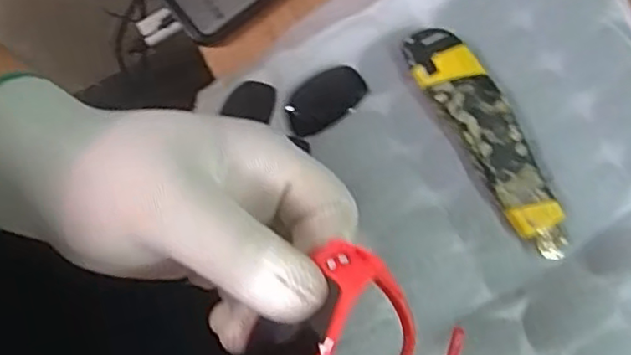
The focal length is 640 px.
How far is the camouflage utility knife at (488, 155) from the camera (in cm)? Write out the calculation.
Opposite edges: (418, 31), (564, 255)
Real span parallel to the image plane: about 16.4 cm
Span in the image = sqrt((564 - 418)^2 + (255 - 31)^2) = 267 px
Depth = focal length * real span / span in the image = 640 * 16.4 / 267 = 39.3 cm
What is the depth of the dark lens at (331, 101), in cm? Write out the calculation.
Opposite edges: (289, 125), (361, 76)
Real span parallel to the image plane: about 5.6 cm
Span in the image = sqrt((361 - 289)^2 + (125 - 76)^2) = 87 px
Depth = focal length * real span / span in the image = 640 * 5.6 / 87 = 41.2 cm
